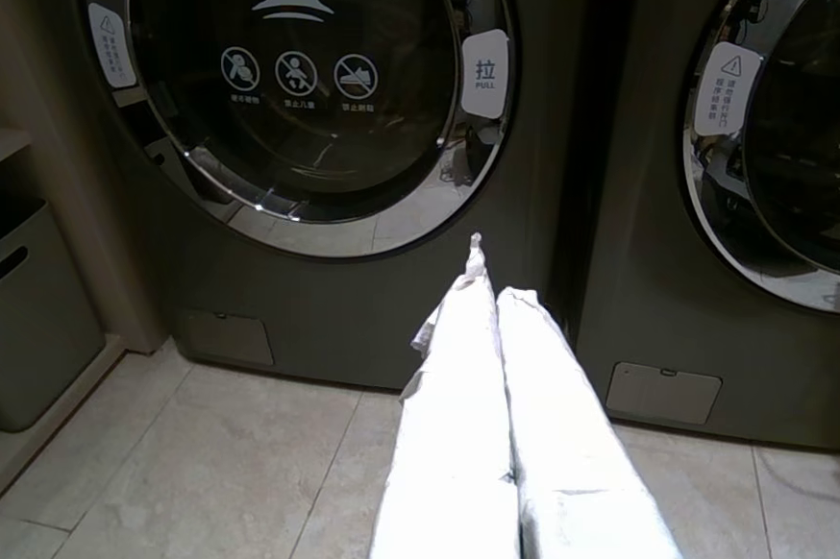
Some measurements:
<question>I need the width of the white printed label at (725, 88). (Unit: cm) Return JSON.</question>
<answer>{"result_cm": 5.6}</answer>
<question>From the camera, how far is the white printed label at (725, 88)? (Unit: cm) Return JSON.</question>
<answer>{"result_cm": 68.7}</answer>
